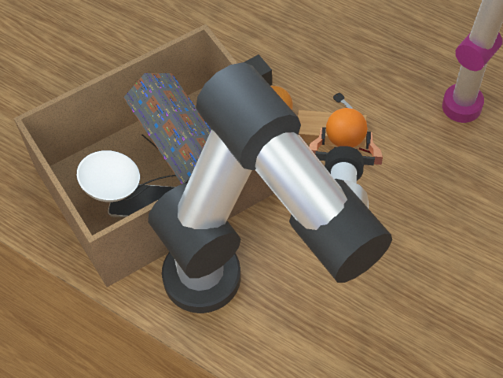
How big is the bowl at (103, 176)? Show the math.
Actual size ~ 11.1 cm
Endpoints: (77, 176), (139, 176)
Apparent size = 139 - 77 = 62 px
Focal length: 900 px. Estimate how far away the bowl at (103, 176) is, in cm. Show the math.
Depth = focal length * actual size / apparent size = 900 * 11.1 / 62 = 161.1 cm
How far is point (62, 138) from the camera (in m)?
1.70
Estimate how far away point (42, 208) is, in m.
1.70
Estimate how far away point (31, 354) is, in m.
2.48
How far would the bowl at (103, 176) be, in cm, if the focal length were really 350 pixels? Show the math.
Depth = focal length * actual size / apparent size = 350 * 11.1 / 62 = 62.7 cm
